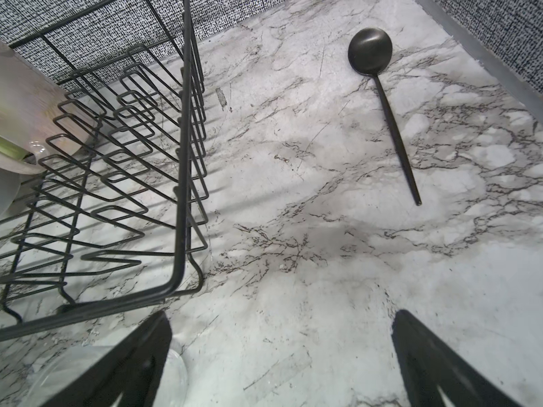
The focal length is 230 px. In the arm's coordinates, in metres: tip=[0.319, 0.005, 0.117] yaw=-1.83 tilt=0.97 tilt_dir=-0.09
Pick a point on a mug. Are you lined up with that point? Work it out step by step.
Mug: pixel (12, 98)
Going straight down, the gripper lands at: (312, 327)
Offset right in the picture ~ -0.293 m
Offset up in the picture ~ 0.197 m
Picture right, in the arm's axes = (cos(yaw), sin(yaw)) = (cos(-1.83), sin(-1.83)) = (-0.256, -0.967)
Picture up, in the arm's axes = (-sin(yaw), cos(yaw)) = (0.967, -0.256)
Move = offset right * picture right + offset up * picture up = -0.293 * (-0.256, -0.967) + 0.197 * (0.967, -0.256) = (0.266, 0.233) m
Goal = tip + move = (0.319, 0.005) + (0.266, 0.233) = (0.585, 0.238) m
Length of the move = sqrt(0.266**2 + 0.233**2) = 0.354 m
Lined up (within 0.02 m)? 0.354 >= 0.02, so no
